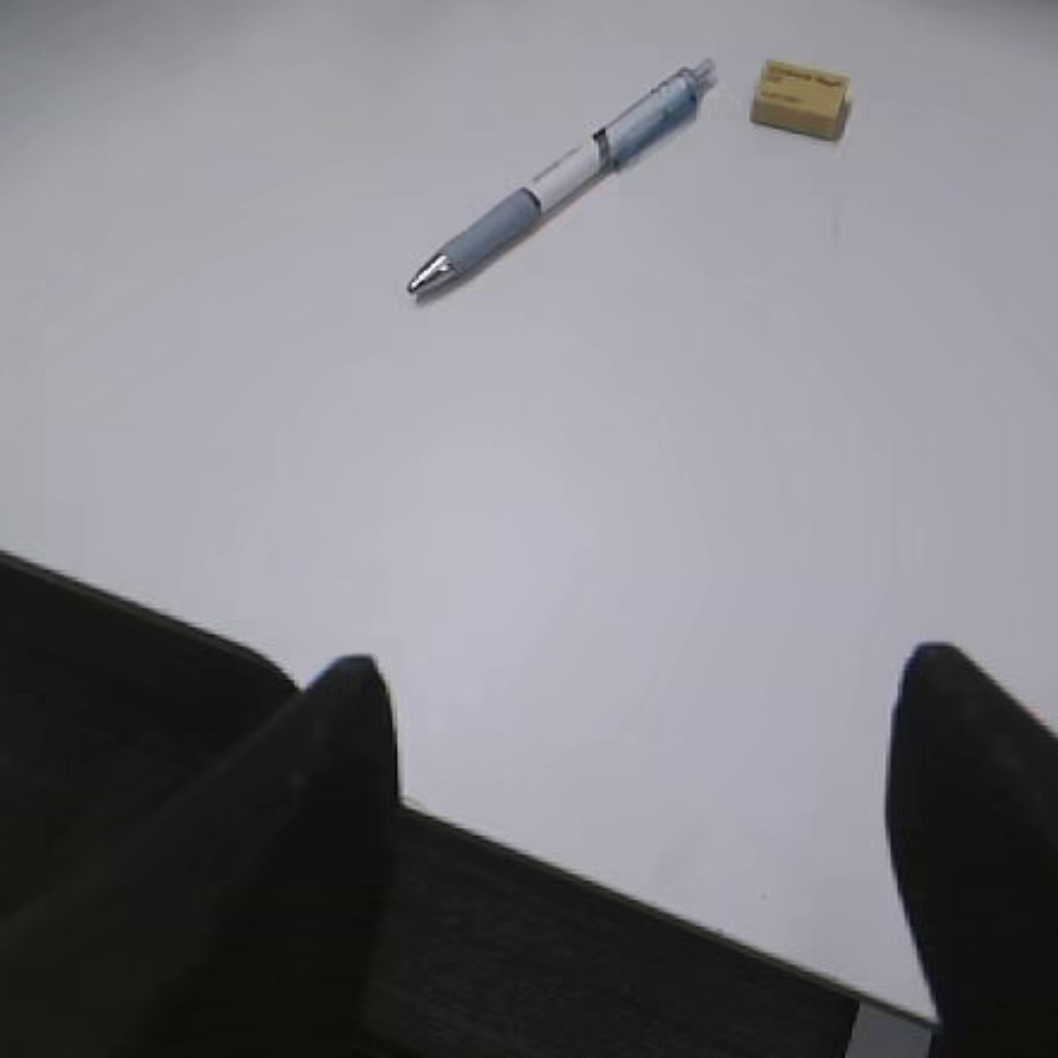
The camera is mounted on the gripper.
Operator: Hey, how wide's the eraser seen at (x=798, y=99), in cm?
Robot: 2.3 centimeters
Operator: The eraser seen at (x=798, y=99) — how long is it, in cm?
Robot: 3.3 centimeters
